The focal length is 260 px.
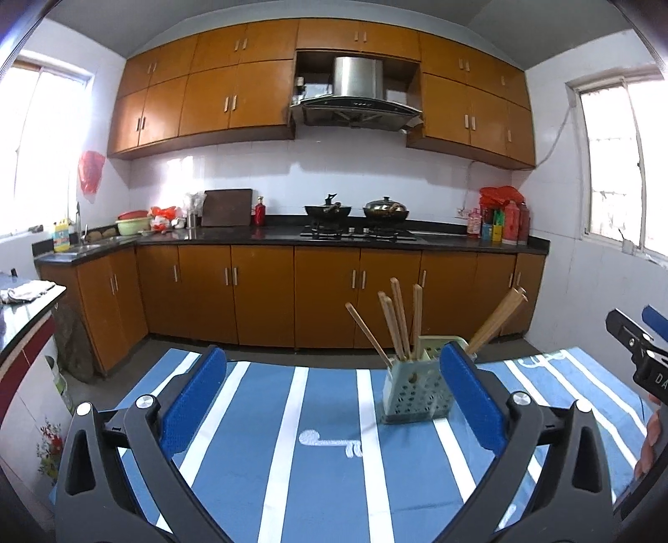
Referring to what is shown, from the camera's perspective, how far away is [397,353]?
33.6cm

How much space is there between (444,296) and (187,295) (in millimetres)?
1685

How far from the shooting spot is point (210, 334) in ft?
5.163

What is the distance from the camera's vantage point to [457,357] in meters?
0.094

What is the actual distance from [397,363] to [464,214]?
6.815 ft

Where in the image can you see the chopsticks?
(401, 323)

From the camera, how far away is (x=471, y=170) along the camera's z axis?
6.301 ft

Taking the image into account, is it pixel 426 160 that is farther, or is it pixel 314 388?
pixel 426 160

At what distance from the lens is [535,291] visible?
1.625 meters

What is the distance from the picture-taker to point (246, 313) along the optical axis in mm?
1542

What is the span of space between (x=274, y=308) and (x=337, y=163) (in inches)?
46.40

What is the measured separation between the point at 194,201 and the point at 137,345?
119.9 centimetres

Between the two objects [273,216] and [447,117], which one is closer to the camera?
[447,117]

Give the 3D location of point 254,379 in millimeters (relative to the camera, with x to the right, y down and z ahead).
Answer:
(-161, 220, 474)

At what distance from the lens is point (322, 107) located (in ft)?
4.517

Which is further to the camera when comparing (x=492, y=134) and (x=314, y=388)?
(x=492, y=134)

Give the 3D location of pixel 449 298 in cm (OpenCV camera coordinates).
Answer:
(77.2, 17.8, 158.9)

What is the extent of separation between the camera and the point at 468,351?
0.346 meters
